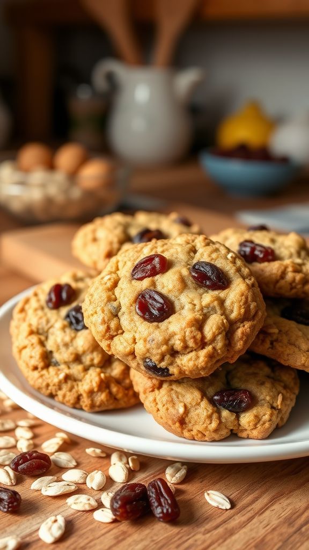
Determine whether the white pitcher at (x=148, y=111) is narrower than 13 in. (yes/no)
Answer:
yes
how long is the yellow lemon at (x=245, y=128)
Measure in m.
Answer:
0.085 m
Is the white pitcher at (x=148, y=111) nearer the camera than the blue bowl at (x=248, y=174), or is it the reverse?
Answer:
the blue bowl
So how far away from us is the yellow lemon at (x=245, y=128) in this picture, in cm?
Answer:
135.3 cm
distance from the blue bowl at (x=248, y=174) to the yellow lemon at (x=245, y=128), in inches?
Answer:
8.5 in
